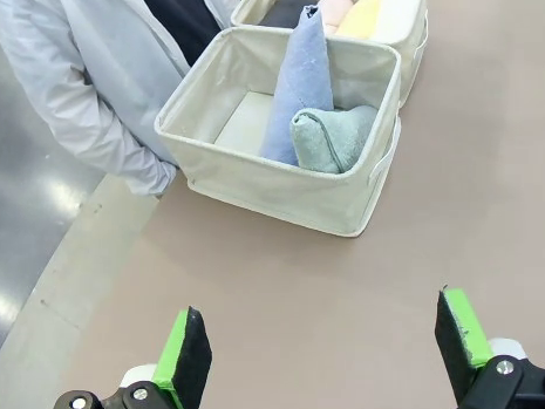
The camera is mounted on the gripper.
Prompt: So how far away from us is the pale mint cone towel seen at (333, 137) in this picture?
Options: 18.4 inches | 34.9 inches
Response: 18.4 inches

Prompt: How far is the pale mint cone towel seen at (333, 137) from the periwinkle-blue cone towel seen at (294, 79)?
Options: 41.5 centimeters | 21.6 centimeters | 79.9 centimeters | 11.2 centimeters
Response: 11.2 centimeters

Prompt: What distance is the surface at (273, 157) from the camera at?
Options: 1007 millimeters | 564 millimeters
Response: 564 millimeters

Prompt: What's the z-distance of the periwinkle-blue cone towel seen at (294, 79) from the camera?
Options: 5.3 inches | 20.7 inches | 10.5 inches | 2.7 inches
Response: 20.7 inches

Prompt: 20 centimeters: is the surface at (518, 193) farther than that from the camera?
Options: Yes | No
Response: Yes

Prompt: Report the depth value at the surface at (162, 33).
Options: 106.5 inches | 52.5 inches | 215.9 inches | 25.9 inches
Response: 25.9 inches

